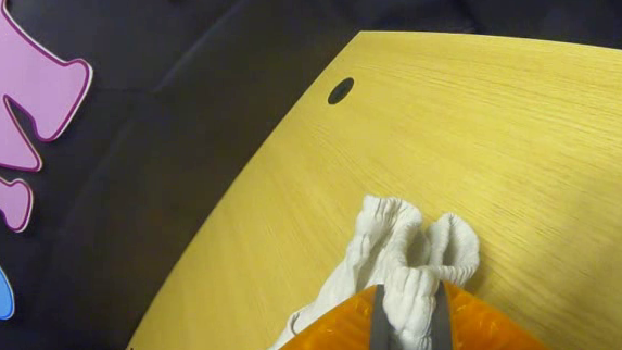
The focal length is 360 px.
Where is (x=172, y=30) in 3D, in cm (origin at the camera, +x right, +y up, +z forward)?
(-22.9, 23.4, 46.5)

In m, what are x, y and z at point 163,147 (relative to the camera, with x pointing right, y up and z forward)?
(-0.248, 0.044, 0.540)

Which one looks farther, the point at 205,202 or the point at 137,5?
the point at 205,202

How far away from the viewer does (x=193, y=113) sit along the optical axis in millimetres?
536

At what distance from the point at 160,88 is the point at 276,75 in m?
0.20

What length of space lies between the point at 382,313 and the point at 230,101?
1.630 ft

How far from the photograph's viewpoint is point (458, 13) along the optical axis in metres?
0.52

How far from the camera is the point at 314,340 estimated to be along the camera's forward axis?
0.329 ft

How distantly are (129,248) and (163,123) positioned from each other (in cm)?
27.3

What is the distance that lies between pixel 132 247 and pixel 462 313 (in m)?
0.63

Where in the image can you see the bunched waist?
(411, 251)

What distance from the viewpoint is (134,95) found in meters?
0.49

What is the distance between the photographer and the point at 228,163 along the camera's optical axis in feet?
1.93

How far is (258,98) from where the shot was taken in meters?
0.56

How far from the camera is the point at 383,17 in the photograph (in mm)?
562

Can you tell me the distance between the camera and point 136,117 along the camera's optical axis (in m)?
0.51
